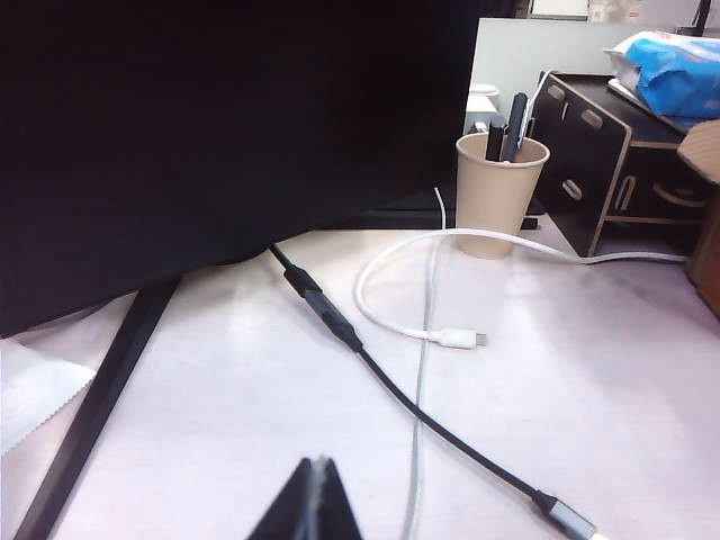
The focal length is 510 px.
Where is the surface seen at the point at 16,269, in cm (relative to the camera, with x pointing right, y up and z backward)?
(-18.1, 0.1, -26.3)

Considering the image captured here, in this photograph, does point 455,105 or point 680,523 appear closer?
point 680,523

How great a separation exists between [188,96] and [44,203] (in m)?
0.091

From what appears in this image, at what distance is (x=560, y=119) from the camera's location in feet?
1.644

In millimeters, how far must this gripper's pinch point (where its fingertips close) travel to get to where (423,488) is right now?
184

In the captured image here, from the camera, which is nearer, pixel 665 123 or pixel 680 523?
pixel 680 523

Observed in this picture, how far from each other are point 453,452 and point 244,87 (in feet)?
0.776

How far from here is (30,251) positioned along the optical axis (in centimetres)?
26.3

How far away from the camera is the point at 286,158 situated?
0.336 metres

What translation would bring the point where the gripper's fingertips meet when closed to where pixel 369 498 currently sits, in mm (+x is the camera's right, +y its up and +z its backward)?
(9, -75, -160)

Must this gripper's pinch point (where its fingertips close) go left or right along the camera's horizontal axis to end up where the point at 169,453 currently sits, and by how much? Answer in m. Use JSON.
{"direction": "left", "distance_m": 0.097}

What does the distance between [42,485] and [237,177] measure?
0.195 metres

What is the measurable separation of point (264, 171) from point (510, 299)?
21.1 centimetres

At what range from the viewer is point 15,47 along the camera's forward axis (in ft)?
0.716

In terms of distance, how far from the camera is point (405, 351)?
34.6 centimetres

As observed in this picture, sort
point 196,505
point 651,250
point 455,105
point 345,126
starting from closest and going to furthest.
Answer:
point 196,505, point 345,126, point 455,105, point 651,250

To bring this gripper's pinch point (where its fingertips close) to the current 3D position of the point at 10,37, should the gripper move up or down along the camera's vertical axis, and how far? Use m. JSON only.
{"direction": "up", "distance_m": 0.137}

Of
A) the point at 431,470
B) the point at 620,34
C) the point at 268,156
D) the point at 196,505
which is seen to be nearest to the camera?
the point at 196,505

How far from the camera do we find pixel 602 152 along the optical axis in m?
0.425

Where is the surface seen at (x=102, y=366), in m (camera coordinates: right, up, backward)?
(-0.164, -0.059, -0.317)

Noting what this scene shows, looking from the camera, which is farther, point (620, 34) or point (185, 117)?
point (620, 34)

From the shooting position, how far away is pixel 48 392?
0.975 feet

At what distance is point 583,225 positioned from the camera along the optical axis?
455 mm

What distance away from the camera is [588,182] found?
446 mm

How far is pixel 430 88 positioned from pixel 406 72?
0.030 meters

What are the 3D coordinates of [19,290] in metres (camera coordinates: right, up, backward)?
(-0.183, -0.010, -0.268)

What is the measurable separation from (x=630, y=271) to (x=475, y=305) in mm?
154
